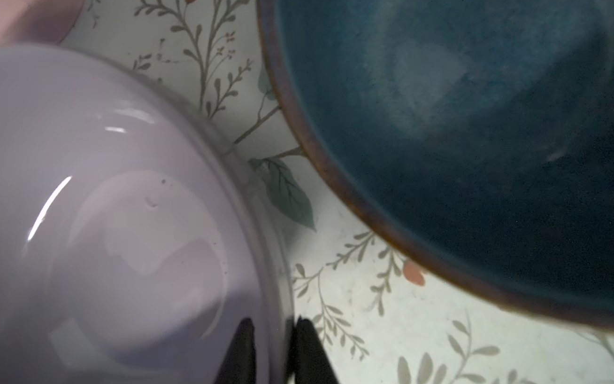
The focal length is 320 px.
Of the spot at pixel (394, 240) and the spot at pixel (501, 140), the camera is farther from the spot at pixel (501, 140).
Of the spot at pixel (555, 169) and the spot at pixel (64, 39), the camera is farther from the spot at pixel (64, 39).
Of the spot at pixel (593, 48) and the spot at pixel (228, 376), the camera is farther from the spot at pixel (593, 48).
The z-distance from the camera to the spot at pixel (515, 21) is 4.7in.
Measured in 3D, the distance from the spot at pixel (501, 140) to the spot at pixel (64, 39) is 8.4in.
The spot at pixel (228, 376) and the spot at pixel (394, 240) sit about 1.8in from each other.
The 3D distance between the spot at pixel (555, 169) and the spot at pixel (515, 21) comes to 2.1in.
